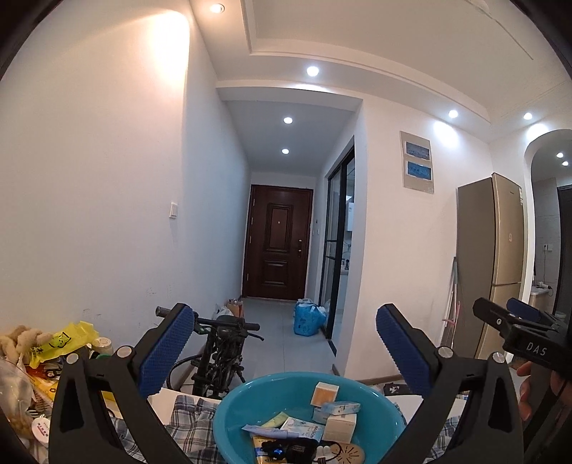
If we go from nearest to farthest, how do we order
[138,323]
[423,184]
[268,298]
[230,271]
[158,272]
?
[138,323]
[158,272]
[423,184]
[230,271]
[268,298]

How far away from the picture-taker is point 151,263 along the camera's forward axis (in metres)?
0.987

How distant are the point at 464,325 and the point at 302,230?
3226 mm

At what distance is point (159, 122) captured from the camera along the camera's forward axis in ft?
2.787

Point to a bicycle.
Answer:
[218,353]

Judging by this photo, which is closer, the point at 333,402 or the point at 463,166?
the point at 333,402

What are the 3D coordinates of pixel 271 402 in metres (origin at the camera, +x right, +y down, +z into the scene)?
(-0.032, 0.362, 0.398)

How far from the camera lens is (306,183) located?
13.553ft

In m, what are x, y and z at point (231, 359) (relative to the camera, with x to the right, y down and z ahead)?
(-0.324, 0.713, 1.155)

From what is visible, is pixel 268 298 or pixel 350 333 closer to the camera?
pixel 350 333

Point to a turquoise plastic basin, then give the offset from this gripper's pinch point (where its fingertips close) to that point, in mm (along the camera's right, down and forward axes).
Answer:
(242, 403), offset (-86, 294, 219)

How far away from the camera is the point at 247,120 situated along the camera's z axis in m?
2.178

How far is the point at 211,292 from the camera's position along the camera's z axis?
2.117 meters

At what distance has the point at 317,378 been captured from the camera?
17.49 inches

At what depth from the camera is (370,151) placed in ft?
4.838

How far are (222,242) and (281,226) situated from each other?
5.955 feet

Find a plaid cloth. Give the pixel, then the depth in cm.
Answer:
(189,417), 32.4 cm

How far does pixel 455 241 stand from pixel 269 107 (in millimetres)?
2155

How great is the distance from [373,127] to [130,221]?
1739 mm

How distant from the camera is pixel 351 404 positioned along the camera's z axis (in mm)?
352

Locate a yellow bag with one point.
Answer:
(65, 342)
